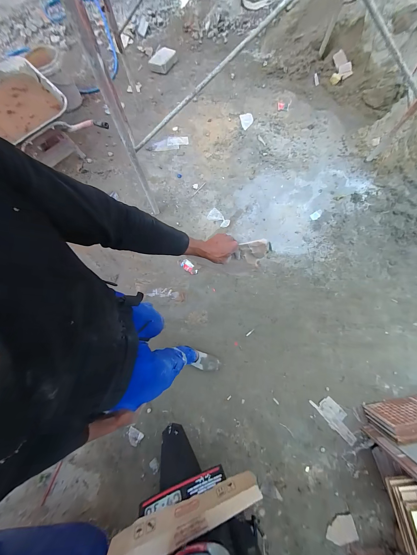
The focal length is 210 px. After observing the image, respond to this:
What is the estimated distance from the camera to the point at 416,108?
148.9 centimetres

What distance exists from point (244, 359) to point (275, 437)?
47.2 centimetres

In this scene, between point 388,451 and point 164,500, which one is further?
point 388,451

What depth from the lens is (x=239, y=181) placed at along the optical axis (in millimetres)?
1946

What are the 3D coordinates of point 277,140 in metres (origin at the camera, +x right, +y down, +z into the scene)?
(0.664, -1.323, 2.072)

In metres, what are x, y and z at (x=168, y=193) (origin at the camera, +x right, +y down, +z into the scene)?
(-0.353, -0.740, 1.890)

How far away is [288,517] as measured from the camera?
3.898 ft

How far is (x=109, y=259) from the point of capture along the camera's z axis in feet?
5.592

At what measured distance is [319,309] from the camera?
1534 mm

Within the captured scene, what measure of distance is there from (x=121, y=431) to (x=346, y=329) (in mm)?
1613

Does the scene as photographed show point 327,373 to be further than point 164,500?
Yes

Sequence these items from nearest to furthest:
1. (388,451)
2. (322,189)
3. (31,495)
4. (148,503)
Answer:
(148,503) → (388,451) → (31,495) → (322,189)

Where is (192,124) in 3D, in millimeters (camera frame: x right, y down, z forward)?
(-162, -1578, 2214)

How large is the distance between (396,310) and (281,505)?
1.437 m

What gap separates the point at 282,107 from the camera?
7.312 ft

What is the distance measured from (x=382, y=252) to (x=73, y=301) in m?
2.105

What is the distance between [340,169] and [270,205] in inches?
30.82

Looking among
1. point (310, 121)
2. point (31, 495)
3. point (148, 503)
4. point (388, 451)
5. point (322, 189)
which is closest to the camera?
point (148, 503)

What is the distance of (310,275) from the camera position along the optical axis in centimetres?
162.5

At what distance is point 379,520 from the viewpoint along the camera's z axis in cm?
119.3

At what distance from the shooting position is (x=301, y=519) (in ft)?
3.889

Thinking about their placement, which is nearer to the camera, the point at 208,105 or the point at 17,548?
the point at 17,548

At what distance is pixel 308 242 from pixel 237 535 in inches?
66.96
